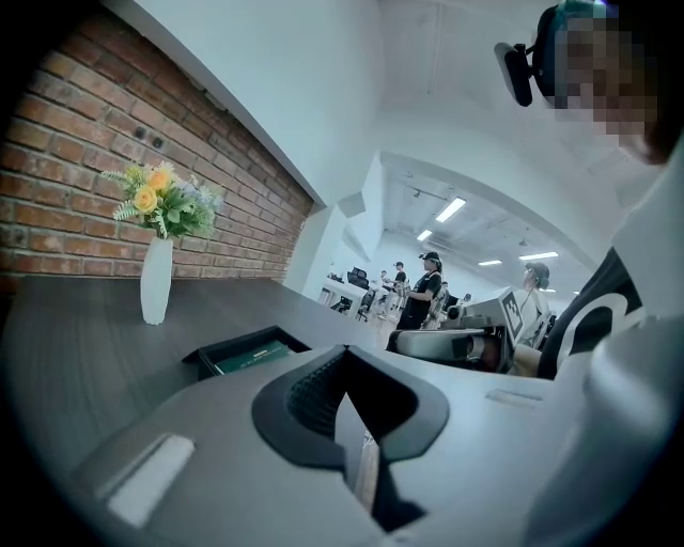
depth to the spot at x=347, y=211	137 centimetres
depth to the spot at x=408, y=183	292 centimetres
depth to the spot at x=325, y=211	118 centimetres
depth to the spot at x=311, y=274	123 centimetres
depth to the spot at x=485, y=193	110 centimetres
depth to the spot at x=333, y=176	106 centimetres
